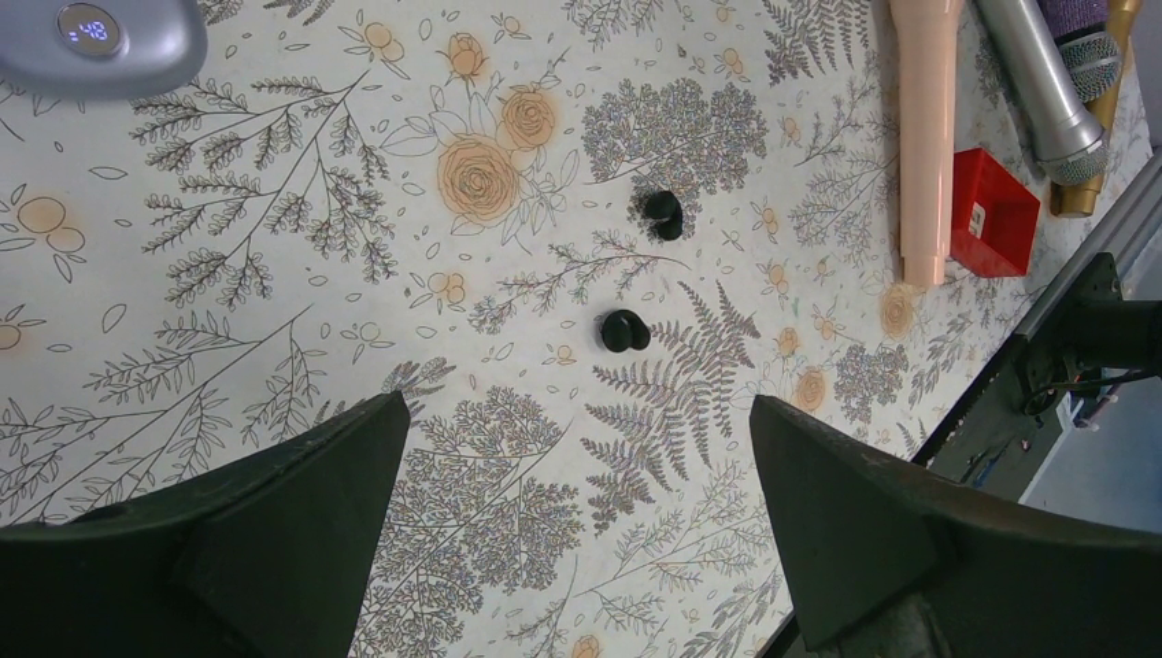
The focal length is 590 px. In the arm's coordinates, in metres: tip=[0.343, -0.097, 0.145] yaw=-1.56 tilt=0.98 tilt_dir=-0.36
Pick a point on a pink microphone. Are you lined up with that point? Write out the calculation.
Pink microphone: at (925, 133)
Where the gripper would land, going straight down: (435, 379)
Offset right in the picture ≈ 0.327 m
Offset up in the picture ≈ 0.162 m
Picture right, in the arm's axes = (cos(yaw), sin(yaw)) = (cos(-1.56), sin(-1.56)) = (0.011, -1.000)
Picture up, in the arm's axes = (-sin(yaw), cos(yaw)) = (1.000, 0.011)
Move = offset right · picture right + offset up · picture up = 0.327 · (0.011, -1.000) + 0.162 · (1.000, 0.011) = (0.166, -0.325) m
Goal = tip + move = (0.343, -0.097) + (0.166, -0.325) = (0.509, -0.422) m
Distance to move = √(0.166² + (-0.325)²) = 0.365 m
Lined up (within 0.02 m)? 0.365 ≥ 0.02, so no
